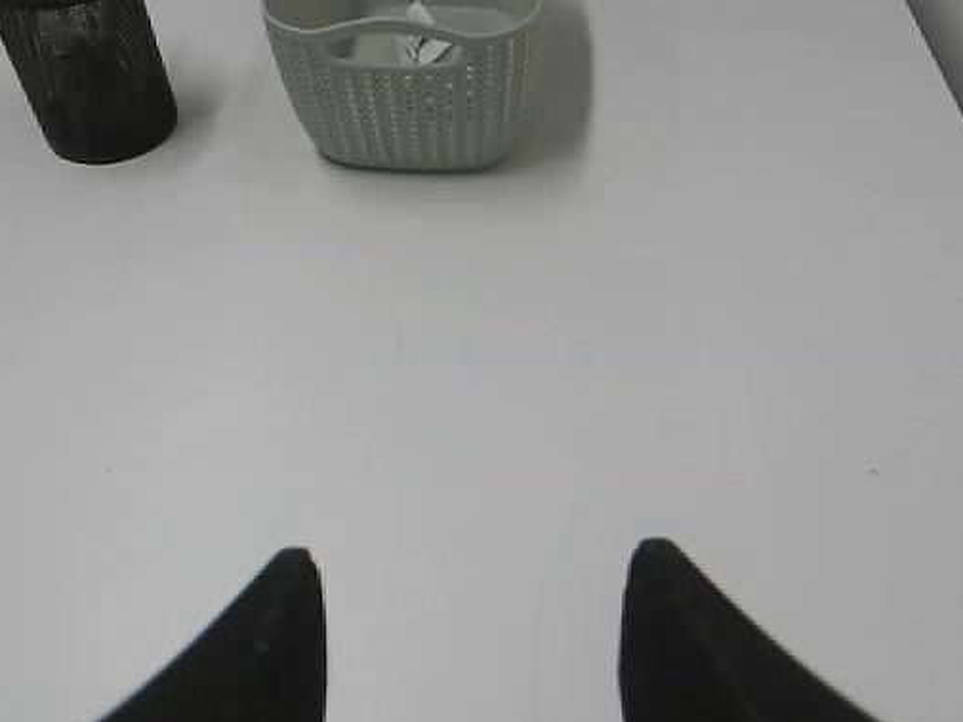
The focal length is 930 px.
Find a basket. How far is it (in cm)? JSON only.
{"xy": [374, 109], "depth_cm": 48.9}
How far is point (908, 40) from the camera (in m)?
0.591
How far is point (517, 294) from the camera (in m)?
0.467
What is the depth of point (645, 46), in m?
0.598
